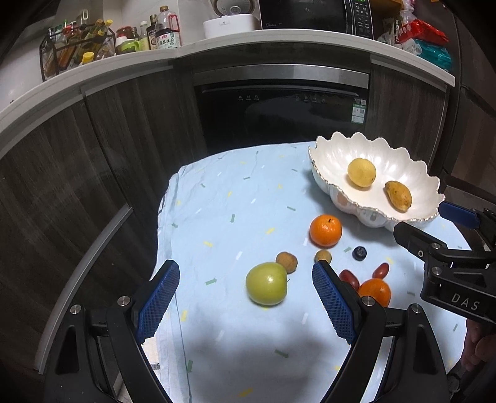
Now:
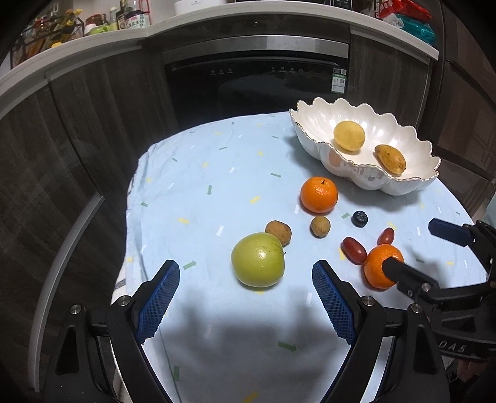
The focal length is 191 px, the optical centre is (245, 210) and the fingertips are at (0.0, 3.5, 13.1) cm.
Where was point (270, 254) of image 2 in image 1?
[276, 278]
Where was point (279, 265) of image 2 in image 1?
[283, 288]
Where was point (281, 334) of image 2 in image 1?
[279, 344]
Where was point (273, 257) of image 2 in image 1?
[279, 281]
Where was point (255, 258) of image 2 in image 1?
[264, 281]
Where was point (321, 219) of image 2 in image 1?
[324, 253]
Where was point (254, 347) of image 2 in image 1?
[256, 353]
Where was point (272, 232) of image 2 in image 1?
[280, 262]
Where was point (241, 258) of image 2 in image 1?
[253, 280]
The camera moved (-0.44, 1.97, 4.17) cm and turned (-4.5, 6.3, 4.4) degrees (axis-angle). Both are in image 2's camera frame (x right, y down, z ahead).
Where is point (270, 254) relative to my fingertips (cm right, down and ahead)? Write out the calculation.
Match in image 1: (276, 278)
Lens distortion: too large to triangulate
Depth ≈ 14.6 cm
Right of the camera = (x - centre x) · depth / focal length = (270 - 245) · 14.6 / 191 = 1.9 cm
Down from the camera = (y - centre y) · depth / focal length = (254 - 210) · 14.6 / 191 = 3.4 cm
Offset = (right, down, depth) - fingertips = (1.9, 3.4, 14.6) - (0.0, 3.5, 13.1) = (1.9, -0.1, 1.5) cm
If I closed now, would that point be between the fingertips? maybe
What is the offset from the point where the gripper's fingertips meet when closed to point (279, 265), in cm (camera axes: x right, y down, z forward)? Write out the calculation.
Match in image 1: (283, 288)
Lens distortion: too large to triangulate
Depth ≈ 14.8 cm
Right of the camera ≈ 2.7 cm
Down from the camera ≈ 4.5 cm
Offset = (right, down, depth) - fingertips = (2.7, 4.5, 14.8) - (0.0, 3.5, 13.1) = (2.7, 1.0, 1.7) cm
If I closed now, would that point be between the fingertips? maybe
